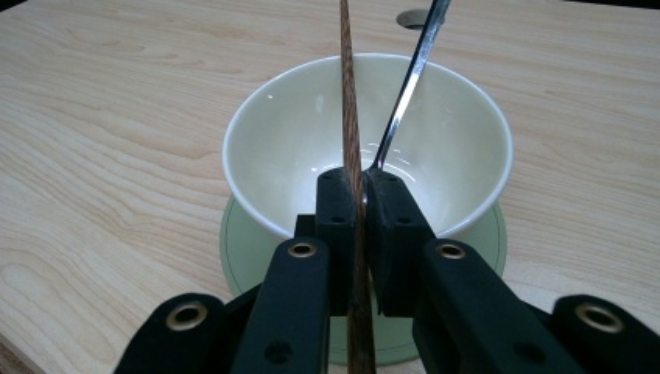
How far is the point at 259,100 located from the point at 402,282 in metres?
0.121

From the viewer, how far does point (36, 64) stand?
0.361m

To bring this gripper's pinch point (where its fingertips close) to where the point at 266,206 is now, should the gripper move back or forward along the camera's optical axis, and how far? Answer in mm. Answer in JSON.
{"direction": "forward", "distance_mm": 48}

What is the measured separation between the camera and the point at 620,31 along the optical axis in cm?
30.5

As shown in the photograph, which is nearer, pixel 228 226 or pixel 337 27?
pixel 228 226

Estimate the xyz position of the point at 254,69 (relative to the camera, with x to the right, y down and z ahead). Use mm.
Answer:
(-70, -110, 317)

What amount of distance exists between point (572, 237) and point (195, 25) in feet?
1.356

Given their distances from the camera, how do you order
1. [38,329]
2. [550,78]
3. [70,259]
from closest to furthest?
1. [38,329]
2. [70,259]
3. [550,78]

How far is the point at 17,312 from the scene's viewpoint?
0.180 metres

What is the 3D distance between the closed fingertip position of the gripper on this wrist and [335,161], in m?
0.095

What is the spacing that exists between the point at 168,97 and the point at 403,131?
21.7cm

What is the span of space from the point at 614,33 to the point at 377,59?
27.2 cm

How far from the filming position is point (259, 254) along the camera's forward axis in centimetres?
18.4

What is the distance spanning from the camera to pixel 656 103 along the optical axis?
241mm

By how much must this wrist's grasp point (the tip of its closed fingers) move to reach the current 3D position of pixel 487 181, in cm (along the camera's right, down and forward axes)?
(5.4, -0.9, 2.2)

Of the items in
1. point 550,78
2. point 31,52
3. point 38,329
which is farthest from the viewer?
point 31,52

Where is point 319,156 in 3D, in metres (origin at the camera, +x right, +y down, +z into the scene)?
(-0.006, -0.018, 0.201)

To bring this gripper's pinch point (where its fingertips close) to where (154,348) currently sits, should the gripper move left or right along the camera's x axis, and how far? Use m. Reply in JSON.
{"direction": "left", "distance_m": 0.036}

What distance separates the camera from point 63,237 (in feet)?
0.685

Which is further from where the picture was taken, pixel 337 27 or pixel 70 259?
pixel 337 27

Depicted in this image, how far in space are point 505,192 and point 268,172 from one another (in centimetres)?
14.0

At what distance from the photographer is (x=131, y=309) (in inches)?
6.89

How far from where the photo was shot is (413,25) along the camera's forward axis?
0.347 metres

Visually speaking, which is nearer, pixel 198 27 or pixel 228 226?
pixel 228 226

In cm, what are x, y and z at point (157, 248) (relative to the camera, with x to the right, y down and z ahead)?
(-10.0, 3.6, 19.8)

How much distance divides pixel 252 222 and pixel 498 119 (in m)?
0.138

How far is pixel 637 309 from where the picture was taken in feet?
0.507
